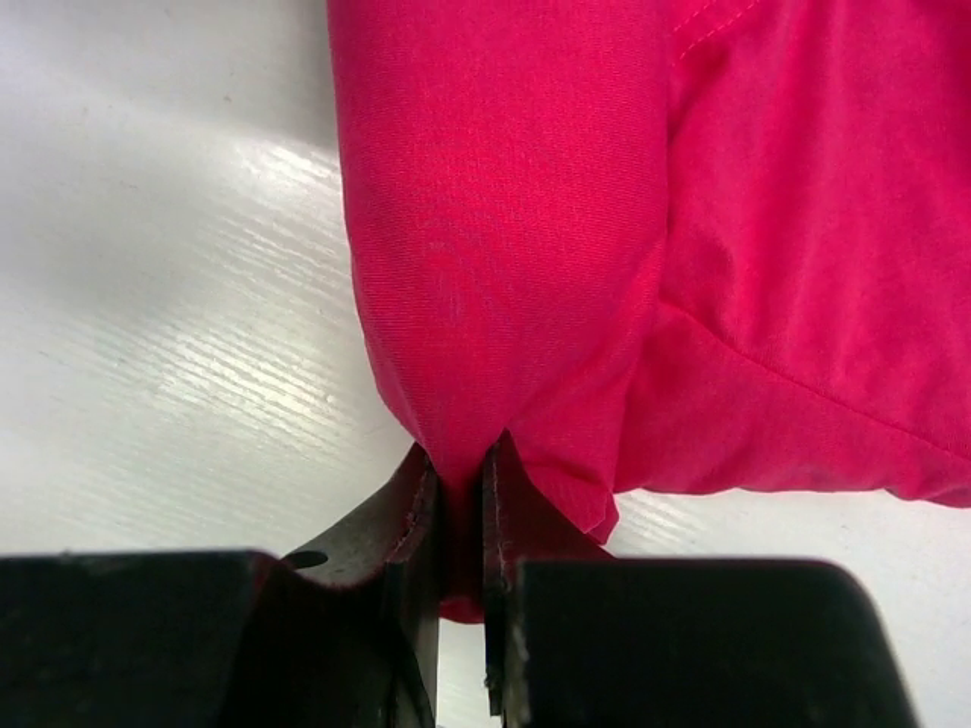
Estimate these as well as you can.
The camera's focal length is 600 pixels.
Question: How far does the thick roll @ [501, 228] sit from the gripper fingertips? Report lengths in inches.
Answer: ~2.1 inches

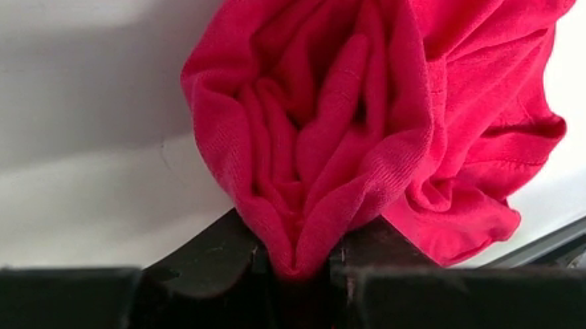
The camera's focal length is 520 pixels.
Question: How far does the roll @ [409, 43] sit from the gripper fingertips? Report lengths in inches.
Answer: ~1.8 inches

